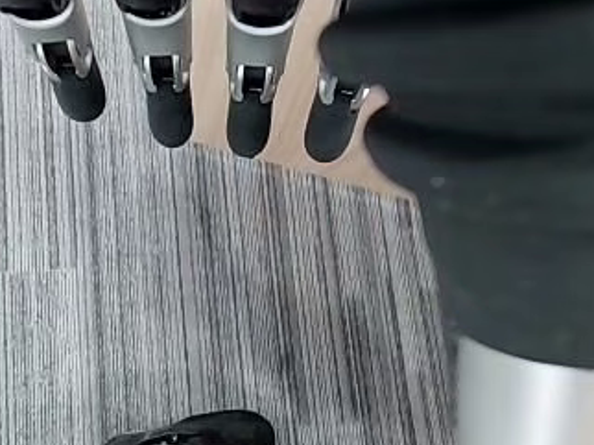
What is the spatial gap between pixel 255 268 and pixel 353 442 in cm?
22.2

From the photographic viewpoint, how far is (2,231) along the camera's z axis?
0.597 meters

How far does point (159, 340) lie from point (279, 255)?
170 millimetres

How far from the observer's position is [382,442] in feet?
2.116

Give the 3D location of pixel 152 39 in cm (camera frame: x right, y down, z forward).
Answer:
(-3.8, -4.7, 15.1)

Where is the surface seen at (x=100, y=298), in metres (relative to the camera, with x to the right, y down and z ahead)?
(-0.215, 0.082, 0.605)

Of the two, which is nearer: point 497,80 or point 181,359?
point 497,80

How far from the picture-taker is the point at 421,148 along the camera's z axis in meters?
0.065

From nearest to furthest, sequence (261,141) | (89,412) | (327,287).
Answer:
1. (261,141)
2. (89,412)
3. (327,287)

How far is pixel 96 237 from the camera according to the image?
2.045 feet

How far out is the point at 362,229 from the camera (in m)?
0.711

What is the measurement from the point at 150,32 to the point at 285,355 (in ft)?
1.748

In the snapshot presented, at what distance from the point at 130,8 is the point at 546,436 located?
0.123 meters

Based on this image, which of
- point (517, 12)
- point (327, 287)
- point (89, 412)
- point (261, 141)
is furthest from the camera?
point (327, 287)

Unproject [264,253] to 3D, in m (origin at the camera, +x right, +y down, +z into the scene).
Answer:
(-0.037, 0.036, 0.670)

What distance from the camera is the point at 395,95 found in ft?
0.216

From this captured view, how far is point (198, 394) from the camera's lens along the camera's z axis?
604mm

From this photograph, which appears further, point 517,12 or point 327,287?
point 327,287

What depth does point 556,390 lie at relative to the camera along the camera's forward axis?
68 mm

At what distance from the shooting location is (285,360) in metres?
0.640

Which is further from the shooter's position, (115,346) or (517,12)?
(115,346)

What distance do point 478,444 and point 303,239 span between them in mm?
609

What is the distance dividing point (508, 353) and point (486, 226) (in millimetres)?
16
